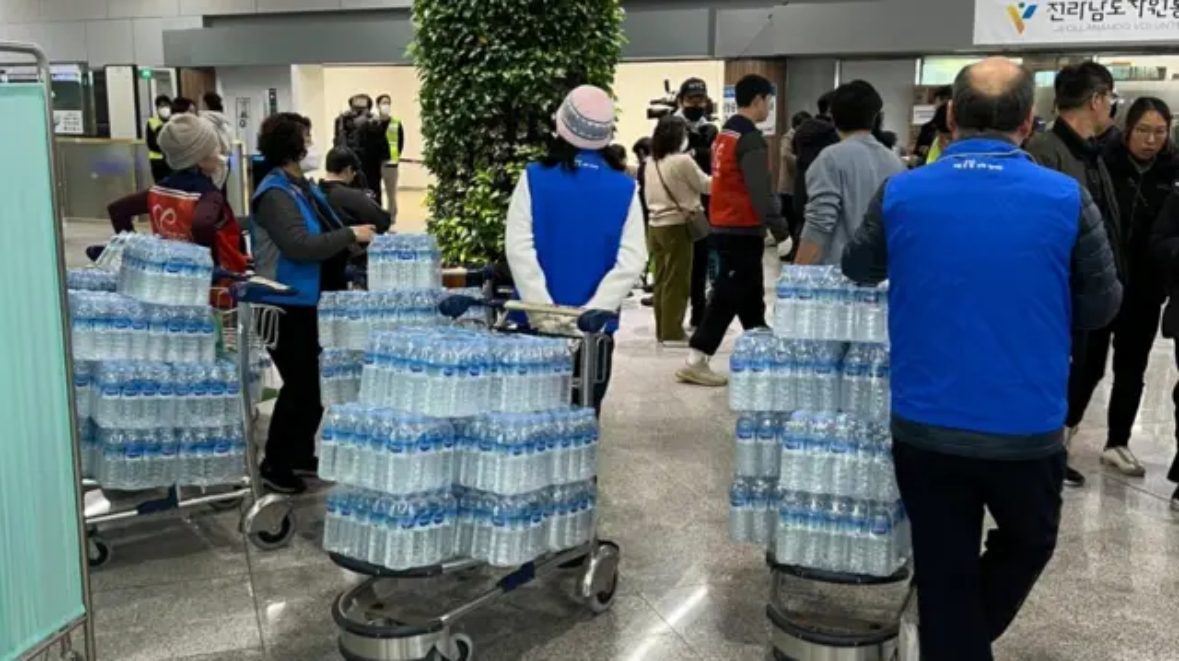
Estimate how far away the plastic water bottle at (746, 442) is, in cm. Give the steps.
Edge pixels: (747, 414), (746, 477)
Physical span ≈ 18.2 cm
Span in the image = √((747 - 746)² + (477 - 414)²) = 63 px
Focal length ≈ 1150 px
Distance from the camera = focal length × physical span / span in the image = 1150 × 18.2 / 63 = 332.2 cm
